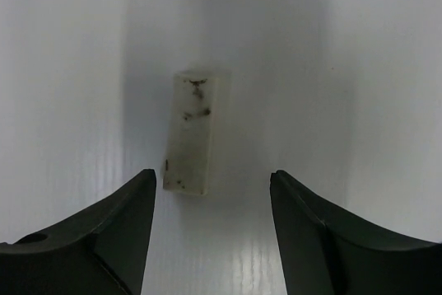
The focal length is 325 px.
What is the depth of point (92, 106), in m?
0.159
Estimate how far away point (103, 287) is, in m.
0.079
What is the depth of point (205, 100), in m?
0.143
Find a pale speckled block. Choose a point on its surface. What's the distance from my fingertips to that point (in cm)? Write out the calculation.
Where the fingertips would meet: at (212, 177), depth ~ 14.9 cm
Pale speckled block: at (194, 132), depth ~ 14.6 cm
Forward = object depth - fingertip depth = 14.6 - 14.9 = -0.3 cm
Right of the fingertips ~ -0.8 cm
Down from the fingertips ~ -2.0 cm
Distance = sqrt(forward**2 + right**2 + down**2) = sqrt((-0.3)**2 + (-0.8)**2 + (-2.0)**2) = 2.2 cm
